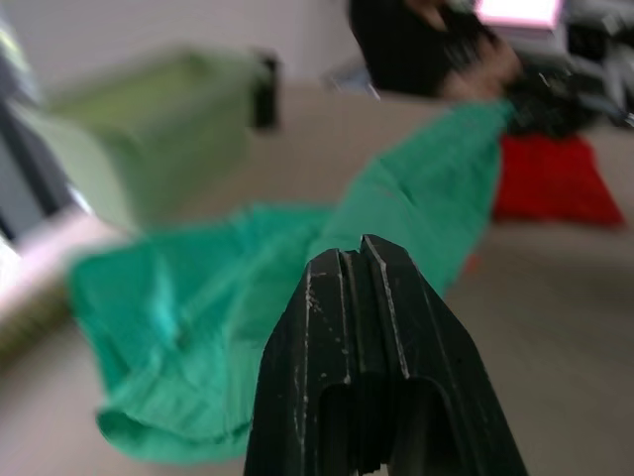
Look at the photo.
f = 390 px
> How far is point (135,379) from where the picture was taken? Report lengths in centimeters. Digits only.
25.8
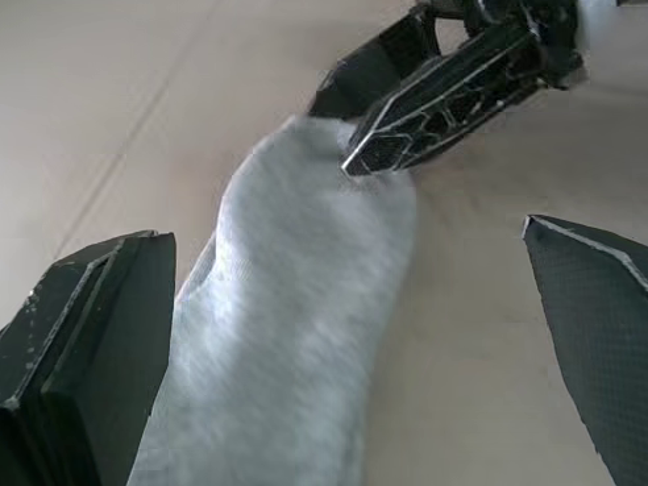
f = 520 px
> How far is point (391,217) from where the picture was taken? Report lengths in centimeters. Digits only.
21.7
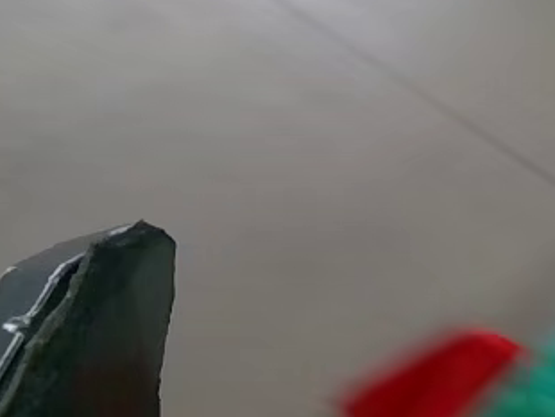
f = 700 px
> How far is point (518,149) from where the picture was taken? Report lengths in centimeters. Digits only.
28.2
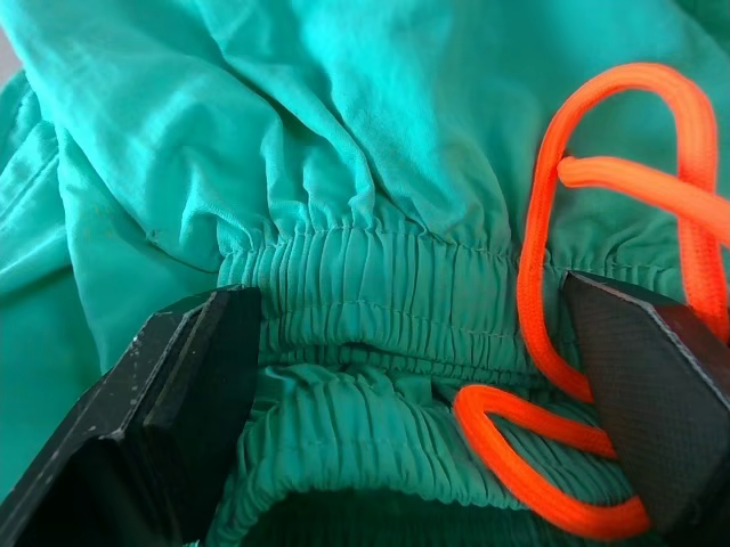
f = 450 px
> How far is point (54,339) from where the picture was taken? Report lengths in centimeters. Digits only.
9.9
